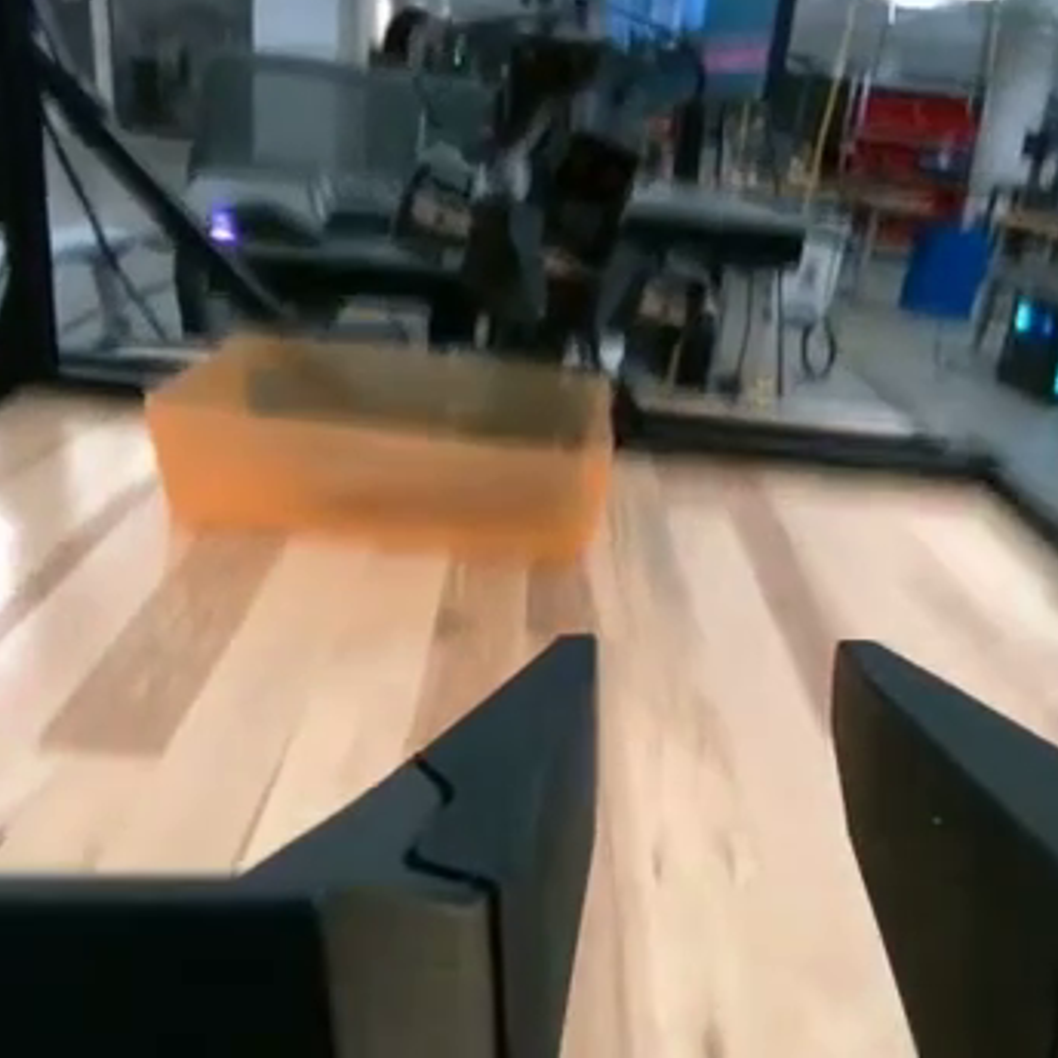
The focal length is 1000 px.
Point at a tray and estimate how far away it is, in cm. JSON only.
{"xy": [382, 441], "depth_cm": 53.0}
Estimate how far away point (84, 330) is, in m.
0.756
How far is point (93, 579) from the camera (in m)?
0.477
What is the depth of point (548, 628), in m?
0.493
